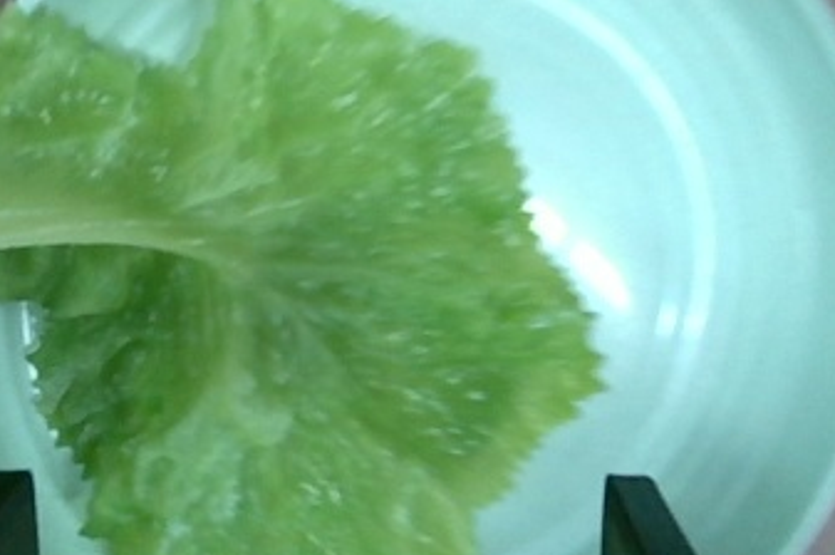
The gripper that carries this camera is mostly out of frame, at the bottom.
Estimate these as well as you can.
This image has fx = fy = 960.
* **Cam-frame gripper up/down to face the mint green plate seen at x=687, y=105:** up
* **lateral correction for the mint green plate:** right
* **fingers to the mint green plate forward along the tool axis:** 50 mm
